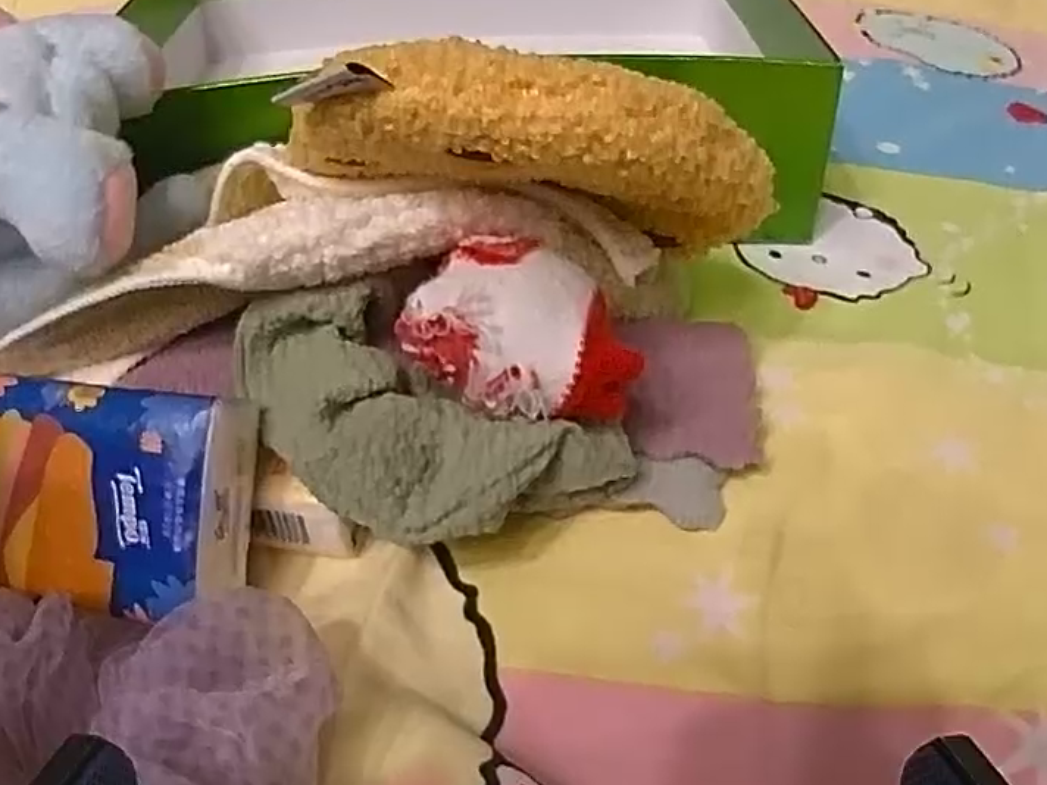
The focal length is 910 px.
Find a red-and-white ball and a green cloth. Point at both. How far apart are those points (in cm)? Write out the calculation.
Red-and-white ball: at (512, 325), depth ~ 18.7 cm
Green cloth: at (424, 429), depth ~ 20.2 cm
Gap across the image ~ 2.9 cm
Depth gap = 20.2 - 18.7 = 1.5 cm
Distance = sqrt(gap across the image**2 + depth gap**2) = sqrt(2.9**2 + 1.5**2) = 3.3 cm
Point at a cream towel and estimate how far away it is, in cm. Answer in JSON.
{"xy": [293, 250], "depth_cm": 19.6}
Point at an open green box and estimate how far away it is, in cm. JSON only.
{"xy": [468, 3], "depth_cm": 41.3}
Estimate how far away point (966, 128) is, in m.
0.36
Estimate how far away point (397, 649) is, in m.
0.20
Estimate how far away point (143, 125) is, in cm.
25.7
